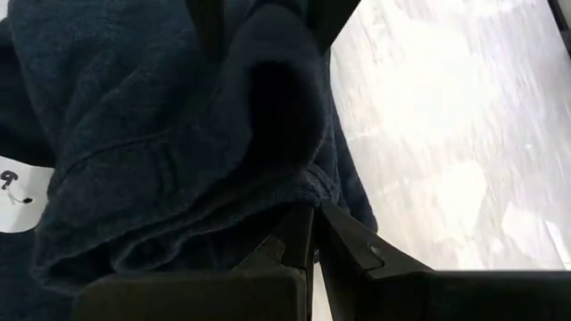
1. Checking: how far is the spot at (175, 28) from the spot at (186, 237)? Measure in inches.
Around 3.7 in.
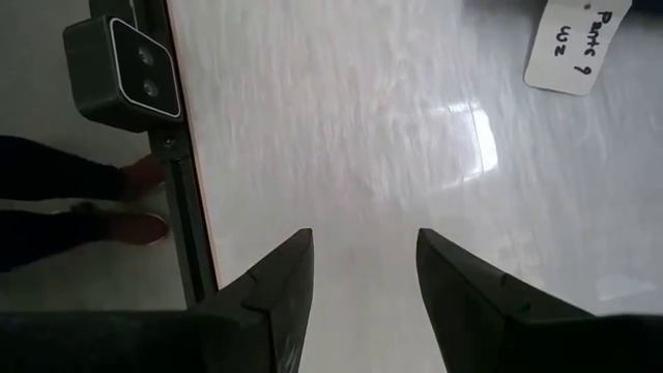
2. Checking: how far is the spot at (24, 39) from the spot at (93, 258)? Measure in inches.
Around 35.1 in.
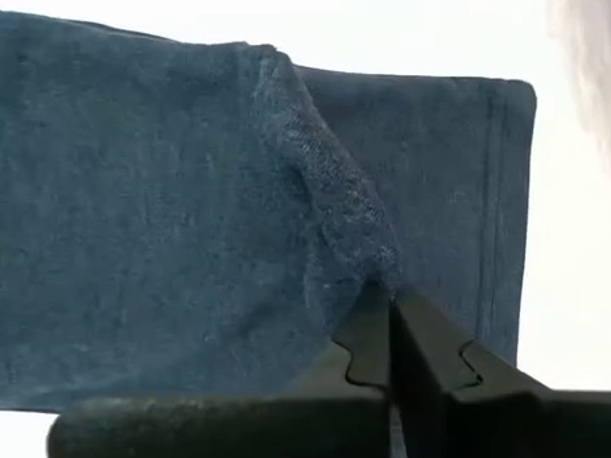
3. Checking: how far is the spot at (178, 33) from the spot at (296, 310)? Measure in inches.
Around 5.3 in.
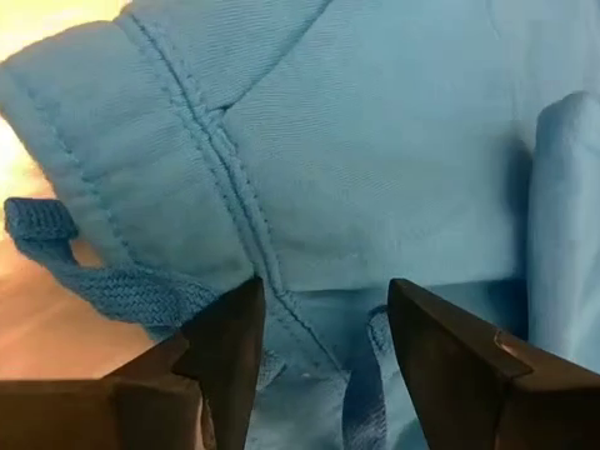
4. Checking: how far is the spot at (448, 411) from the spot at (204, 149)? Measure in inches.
Around 3.1 in.
